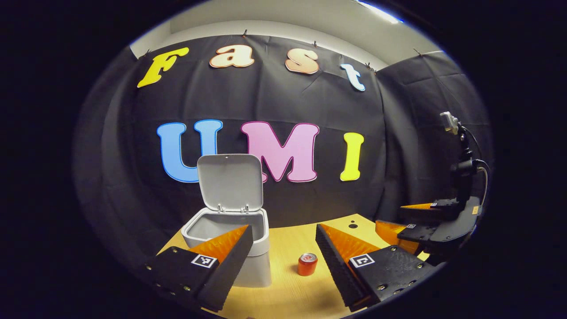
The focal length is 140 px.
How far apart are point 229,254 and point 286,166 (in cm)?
58.1

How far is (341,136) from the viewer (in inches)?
28.13

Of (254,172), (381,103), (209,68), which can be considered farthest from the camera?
(381,103)

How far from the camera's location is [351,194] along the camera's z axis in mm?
810

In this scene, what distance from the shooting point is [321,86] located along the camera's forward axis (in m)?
0.643

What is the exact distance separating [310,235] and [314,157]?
466 millimetres

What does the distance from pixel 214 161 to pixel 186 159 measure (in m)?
0.277

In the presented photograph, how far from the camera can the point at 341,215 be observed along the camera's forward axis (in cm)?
82.8

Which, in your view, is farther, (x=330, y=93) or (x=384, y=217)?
(x=384, y=217)

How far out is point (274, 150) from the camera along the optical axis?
623mm

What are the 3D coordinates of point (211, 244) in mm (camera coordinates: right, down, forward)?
(-62, 79, 91)

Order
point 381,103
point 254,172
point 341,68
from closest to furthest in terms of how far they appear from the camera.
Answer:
point 254,172, point 341,68, point 381,103

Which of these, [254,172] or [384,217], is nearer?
[254,172]

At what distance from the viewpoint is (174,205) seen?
54.6cm

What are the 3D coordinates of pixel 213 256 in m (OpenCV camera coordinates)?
(-0.053, 0.078, 0.074)

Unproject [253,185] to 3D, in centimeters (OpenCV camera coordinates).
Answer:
(-9.1, 7.3, 41.0)

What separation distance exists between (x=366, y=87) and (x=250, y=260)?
3.860 ft

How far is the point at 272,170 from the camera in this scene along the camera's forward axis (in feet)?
2.096

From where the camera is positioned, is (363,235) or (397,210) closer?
(363,235)

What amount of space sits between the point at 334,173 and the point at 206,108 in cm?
73.9

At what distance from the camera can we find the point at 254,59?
20.38 inches

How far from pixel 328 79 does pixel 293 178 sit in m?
0.667

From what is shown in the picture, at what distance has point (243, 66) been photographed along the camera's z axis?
51.1 cm
